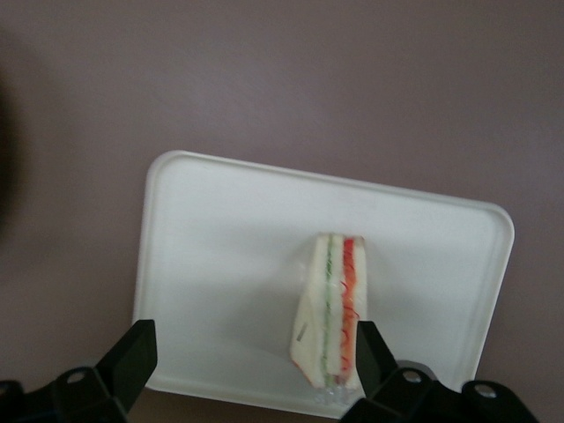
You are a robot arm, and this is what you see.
finger alignment to the tray at 232,226 (centimetres): left: 4, up: 1
end effector advance needed to reach the tray at 232,226 (centimetres): 20
